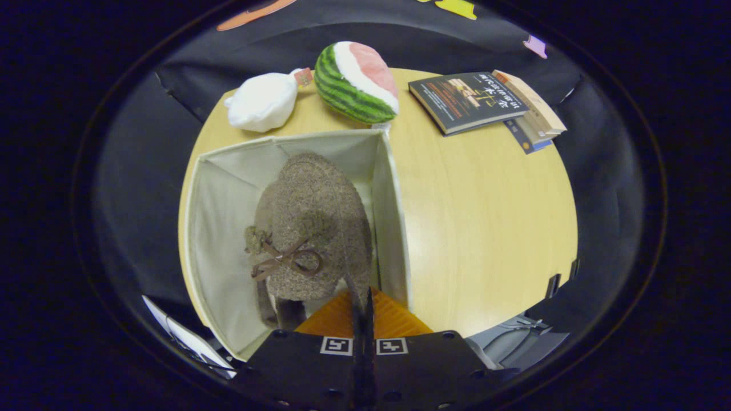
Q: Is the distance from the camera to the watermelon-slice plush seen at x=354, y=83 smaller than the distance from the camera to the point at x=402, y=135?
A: yes
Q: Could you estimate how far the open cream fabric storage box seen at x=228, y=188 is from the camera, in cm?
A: 17.9 centimeters.
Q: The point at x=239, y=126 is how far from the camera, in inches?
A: Roughly 9.5 inches.
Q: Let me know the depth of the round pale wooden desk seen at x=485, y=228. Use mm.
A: That's 296 millimeters.
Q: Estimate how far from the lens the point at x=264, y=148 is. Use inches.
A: 5.7 inches from the camera.
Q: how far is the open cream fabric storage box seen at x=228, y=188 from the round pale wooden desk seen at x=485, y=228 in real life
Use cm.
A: Approximately 41.8 centimeters.
